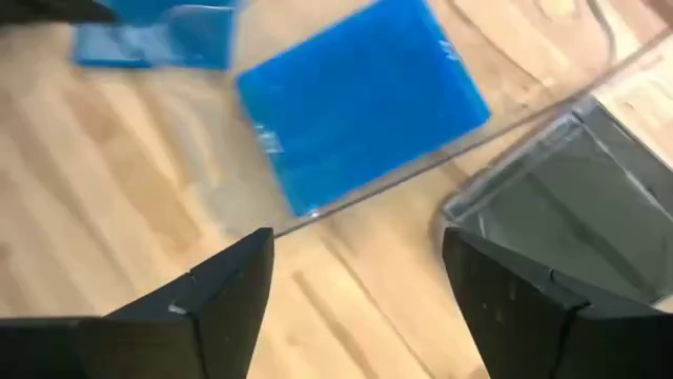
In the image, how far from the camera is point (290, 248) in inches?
11.63

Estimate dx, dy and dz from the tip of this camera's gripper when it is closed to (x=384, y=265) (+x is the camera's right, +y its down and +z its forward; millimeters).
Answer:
(30, 44, 174)

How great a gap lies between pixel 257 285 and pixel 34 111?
15.41 inches

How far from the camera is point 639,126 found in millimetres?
266

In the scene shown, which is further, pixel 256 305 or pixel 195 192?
pixel 195 192

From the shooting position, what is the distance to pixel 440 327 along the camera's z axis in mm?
273

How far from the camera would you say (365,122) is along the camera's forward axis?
26.2 centimetres

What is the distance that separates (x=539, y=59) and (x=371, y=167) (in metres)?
0.17

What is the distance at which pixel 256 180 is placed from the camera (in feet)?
1.00

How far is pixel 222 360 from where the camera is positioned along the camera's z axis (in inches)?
2.64

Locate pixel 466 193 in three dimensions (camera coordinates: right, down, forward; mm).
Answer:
(106, 2, 278)

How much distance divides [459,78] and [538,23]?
0.10 metres

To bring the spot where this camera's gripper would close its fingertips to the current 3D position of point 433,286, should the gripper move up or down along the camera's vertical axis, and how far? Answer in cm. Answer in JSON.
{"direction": "down", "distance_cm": 5.9}

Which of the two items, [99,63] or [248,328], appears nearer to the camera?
[248,328]

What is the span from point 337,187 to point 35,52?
1.121ft

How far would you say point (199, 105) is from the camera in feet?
1.04

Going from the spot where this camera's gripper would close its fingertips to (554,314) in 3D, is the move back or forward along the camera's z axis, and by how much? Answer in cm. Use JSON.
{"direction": "back", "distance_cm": 4.4}

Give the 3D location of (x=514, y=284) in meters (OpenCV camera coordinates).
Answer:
(0.040, 0.021, 0.076)

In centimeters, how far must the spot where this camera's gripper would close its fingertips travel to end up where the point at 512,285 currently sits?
4.4

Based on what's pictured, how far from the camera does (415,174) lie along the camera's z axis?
28.6 centimetres

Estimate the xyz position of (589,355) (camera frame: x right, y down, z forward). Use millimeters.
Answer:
(43, 28, 58)

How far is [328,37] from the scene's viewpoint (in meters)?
0.27

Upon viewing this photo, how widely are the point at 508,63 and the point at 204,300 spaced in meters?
0.30

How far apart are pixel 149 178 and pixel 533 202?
1.089 ft
